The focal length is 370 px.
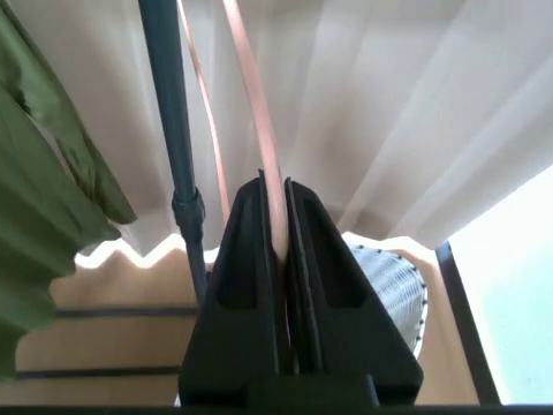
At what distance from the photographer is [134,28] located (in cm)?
46.2

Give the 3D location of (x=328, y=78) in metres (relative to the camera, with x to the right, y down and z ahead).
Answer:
(0.088, -0.220, 0.651)

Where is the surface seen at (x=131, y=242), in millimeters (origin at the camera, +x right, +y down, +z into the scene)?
(-410, 100, 1028)

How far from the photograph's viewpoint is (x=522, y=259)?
3.140ft

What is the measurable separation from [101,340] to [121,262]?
0.214 metres

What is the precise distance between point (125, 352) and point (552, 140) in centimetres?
110.5

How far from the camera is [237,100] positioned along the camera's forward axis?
0.637 meters

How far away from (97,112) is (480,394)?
4.011 ft

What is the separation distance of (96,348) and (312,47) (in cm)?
88.8

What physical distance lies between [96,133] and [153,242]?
19.20 inches

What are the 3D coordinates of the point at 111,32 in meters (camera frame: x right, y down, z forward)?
(-0.211, -0.222, 0.459)

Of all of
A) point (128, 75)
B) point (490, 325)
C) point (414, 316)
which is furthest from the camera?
point (490, 325)

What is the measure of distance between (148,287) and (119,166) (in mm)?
427

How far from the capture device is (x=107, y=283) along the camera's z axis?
1.009 m

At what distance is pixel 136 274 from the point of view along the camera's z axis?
103.3cm

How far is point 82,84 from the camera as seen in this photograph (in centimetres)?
52.6

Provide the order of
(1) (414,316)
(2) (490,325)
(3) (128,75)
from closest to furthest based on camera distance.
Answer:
(3) (128,75) → (1) (414,316) → (2) (490,325)

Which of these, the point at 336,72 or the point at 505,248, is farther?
the point at 505,248

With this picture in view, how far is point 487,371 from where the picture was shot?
1.080 metres

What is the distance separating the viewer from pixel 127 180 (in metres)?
0.795

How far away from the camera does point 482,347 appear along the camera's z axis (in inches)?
43.39

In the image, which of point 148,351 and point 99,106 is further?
point 148,351

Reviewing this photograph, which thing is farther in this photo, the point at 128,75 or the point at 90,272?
the point at 90,272
